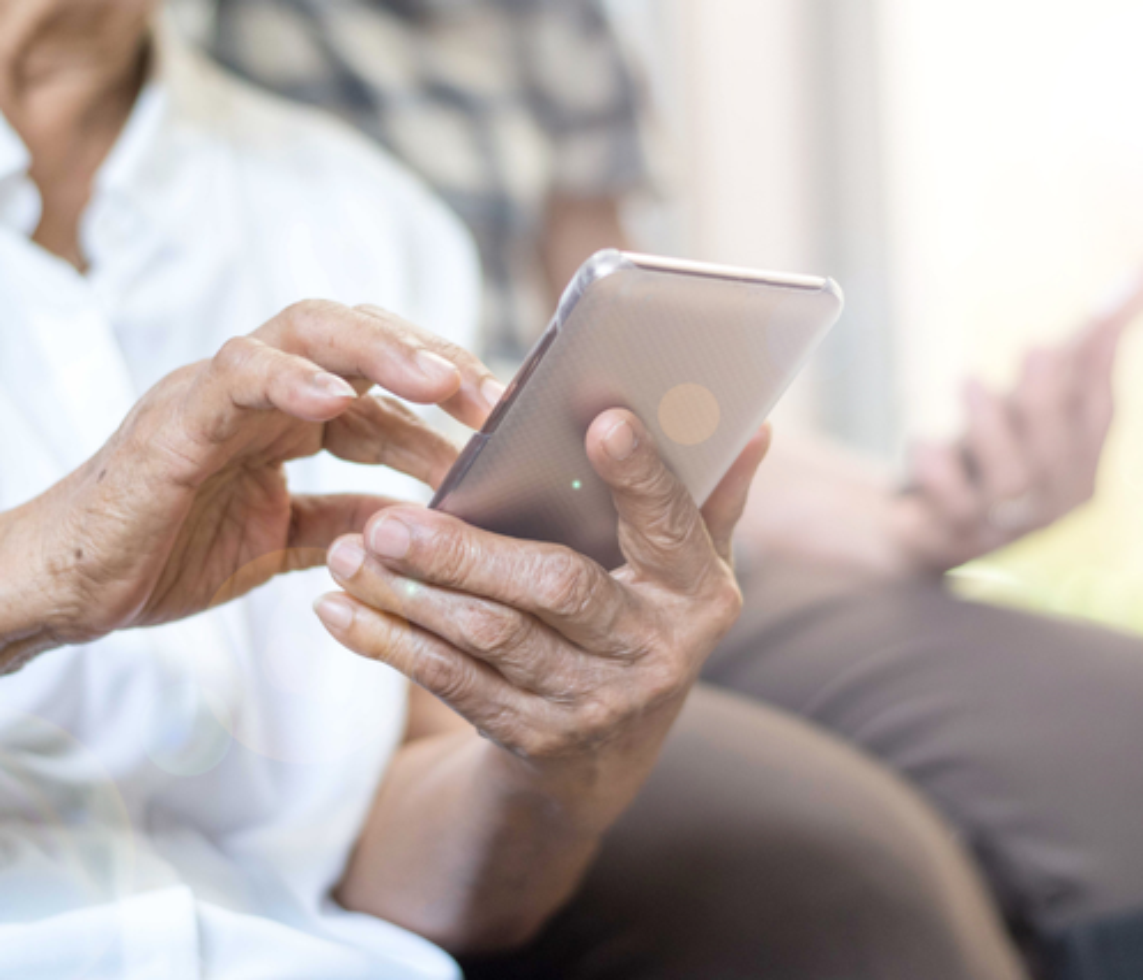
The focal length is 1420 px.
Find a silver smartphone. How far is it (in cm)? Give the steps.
Pixel: (645, 371)
Edge pixels: (451, 514), (829, 279)
Size in the image = sqrt((829 - 451)**2 + (514 - 279)**2) = 445 px
Real size ~ 12.5 cm
Depth = focal length * real size / size in the image = 1420 * 12.5 / 445 = 39.9 cm
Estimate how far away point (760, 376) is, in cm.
41.6
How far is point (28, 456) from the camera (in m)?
0.490
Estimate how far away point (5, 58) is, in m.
0.541
